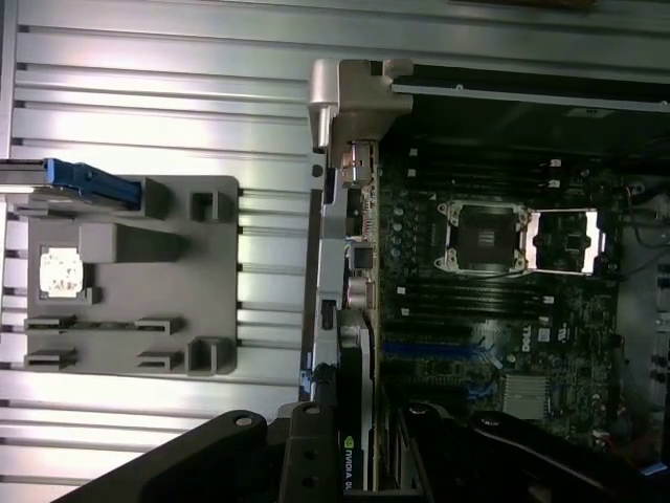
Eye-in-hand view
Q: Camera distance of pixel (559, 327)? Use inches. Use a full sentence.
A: The distance between the camera and pixel (559, 327) comes out to 16.6 inches.
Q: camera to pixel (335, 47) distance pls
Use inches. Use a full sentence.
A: The distance between the lens and pixel (335, 47) is 17.1 inches.
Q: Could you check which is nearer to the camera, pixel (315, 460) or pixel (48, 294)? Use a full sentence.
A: The nearer to the camera, of pixel (315, 460) and pixel (48, 294), is pixel (315, 460).
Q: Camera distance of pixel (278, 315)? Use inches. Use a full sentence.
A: From the look of it, pixel (278, 315) is 17.2 inches from the camera.
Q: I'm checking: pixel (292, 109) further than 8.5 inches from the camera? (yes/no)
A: yes
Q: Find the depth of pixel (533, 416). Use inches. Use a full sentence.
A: The estimated depth of pixel (533, 416) from the camera is 16.4 inches.
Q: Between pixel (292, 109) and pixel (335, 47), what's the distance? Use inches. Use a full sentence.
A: Measured point to point, pixel (292, 109) and pixel (335, 47) are 3.2 inches apart.
